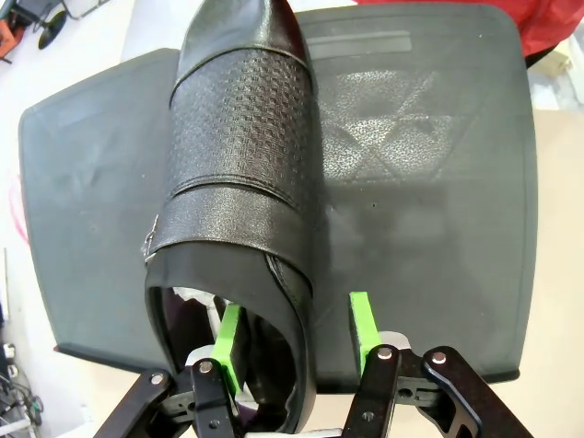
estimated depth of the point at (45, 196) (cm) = 25.0
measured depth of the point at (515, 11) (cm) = 27.8
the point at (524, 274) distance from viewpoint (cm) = 17.4
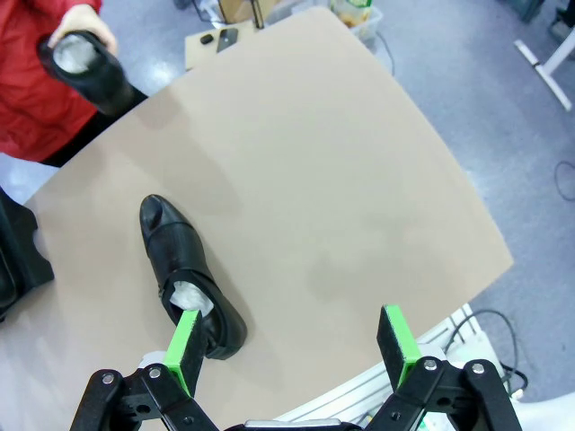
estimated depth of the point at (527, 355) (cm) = 117.1
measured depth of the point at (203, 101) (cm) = 53.8
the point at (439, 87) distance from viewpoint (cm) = 143.3
